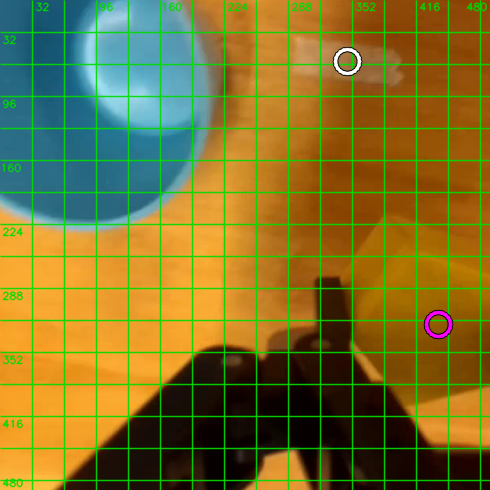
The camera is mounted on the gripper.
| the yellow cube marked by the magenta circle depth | 14.2cm |
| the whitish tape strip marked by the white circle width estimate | 1.4cm |
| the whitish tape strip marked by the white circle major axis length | 4.1cm |
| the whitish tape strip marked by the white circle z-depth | 22.7cm |
